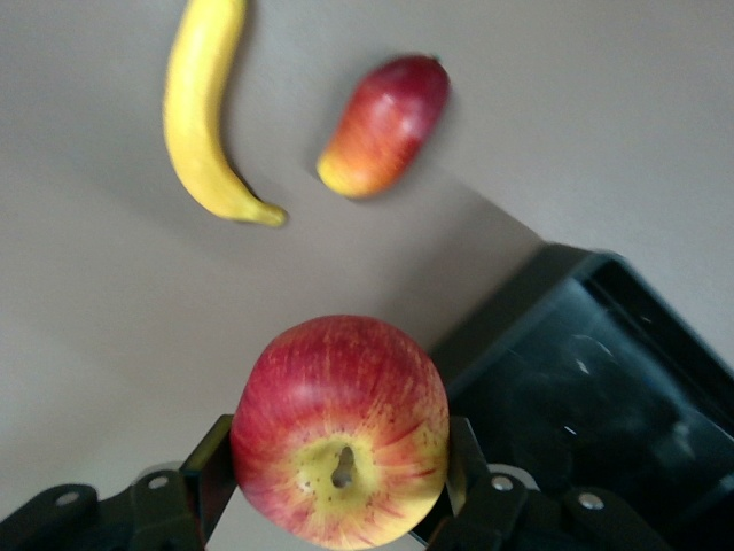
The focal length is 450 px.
- the apple at pixel (341,429) depth from viewpoint: 130 millimetres
- the spot at (365,146) compared to the spot at (182,292), nearer: the spot at (365,146)
- distance from the spot at (365,146) to the apple at pixel (341,429): 242 millimetres
- depth to the spot at (85,324): 430 millimetres
